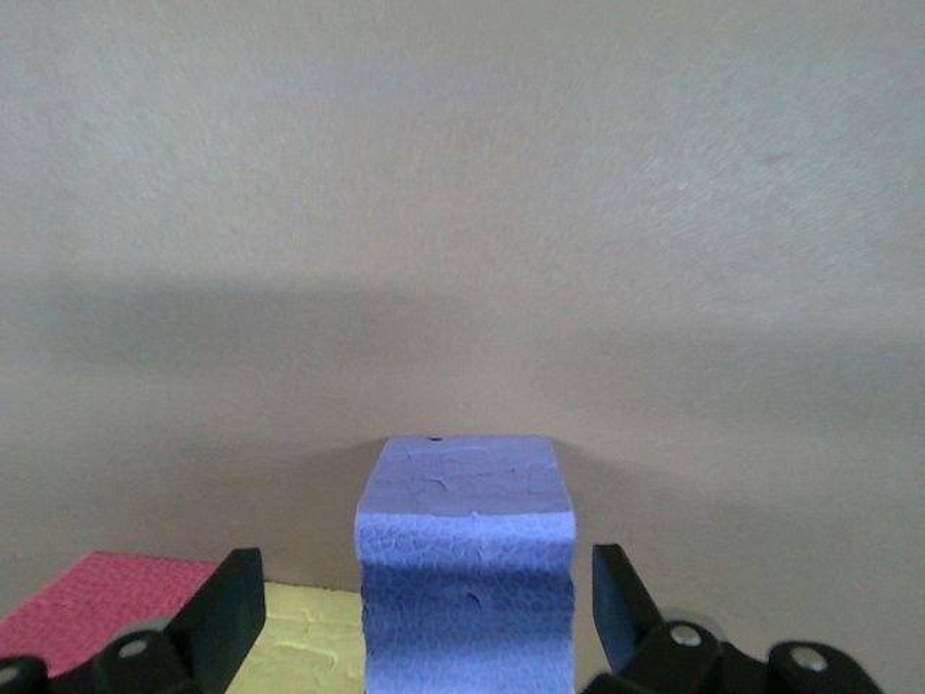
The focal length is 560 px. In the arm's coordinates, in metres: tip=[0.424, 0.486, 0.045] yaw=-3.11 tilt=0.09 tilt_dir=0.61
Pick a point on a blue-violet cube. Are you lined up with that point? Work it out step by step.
Blue-violet cube: pixel (466, 555)
Where the gripper would land: (429, 552)
Gap right in the image: about 0.012 m
Gap up in the image: about 0.009 m
Image right, in the arm's axes = (cos(yaw), sin(yaw)) = (cos(-3.11), sin(-3.11)) = (-1.000, -0.032)
Image up, in the arm's axes = (-sin(yaw), cos(yaw)) = (0.032, -1.000)
Move = gap right * image right + gap up * image up = 0.012 * (-1.000, -0.032) + 0.009 * (0.032, -1.000) = (-0.012, -0.009) m
Goal = tip + move = (0.424, 0.486) + (-0.012, -0.009) = (0.412, 0.477) m
Distance to move = sqrt((-0.012)^2 + (-0.009)^2) = 0.015 m
Lined up (within 0.02 m)? 0.015 < 0.02, so yes
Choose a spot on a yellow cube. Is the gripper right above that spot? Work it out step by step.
Yellow cube: pixel (305, 652)
Where the gripper would land: (429, 552)
Gap right in the image: about -0.043 m
Gap up in the image: about -0.043 m
Image right, in the arm's axes = (cos(yaw), sin(yaw)) = (cos(-3.11), sin(-3.11)) = (-1.000, -0.032)
Image up, in the arm's axes = (-sin(yaw), cos(yaw)) = (0.032, -1.000)
Move = gap right * image right + gap up * image up = -0.043 * (-1.000, -0.032) + (-0.043) * (0.032, -1.000) = (0.042, 0.044) m
Goal = tip + move = (0.424, 0.486) + (0.042, 0.044) = (0.466, 0.530) m
Distance to move = sqrt(0.042^2 + 0.044^2) = 0.061 m
Lined up (within 0.02 m)? 0.061 >= 0.02, so no
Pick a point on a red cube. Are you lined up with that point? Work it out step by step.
Red cube: pixel (109, 599)
Where the gripper would land: (429, 552)
Gap right in the image: about -0.122 m
Gap up in the image: about -0.036 m
Image right, in the arm's axes = (cos(yaw), sin(yaw)) = (cos(-3.11), sin(-3.11)) = (-1.000, -0.032)
Image up, in the arm's axes = (-sin(yaw), cos(yaw)) = (0.032, -1.000)
Move = gap right * image right + gap up * image up = -0.122 * (-1.000, -0.032) + (-0.036) * (0.032, -1.000) = (0.121, 0.040) m
Goal = tip + move = (0.424, 0.486) + (0.121, 0.040) = (0.545, 0.526) m
Distance to move = sqrt(0.121^2 + 0.040^2) = 0.127 m
Lined up (within 0.02 m)? 0.127 >= 0.02, so no
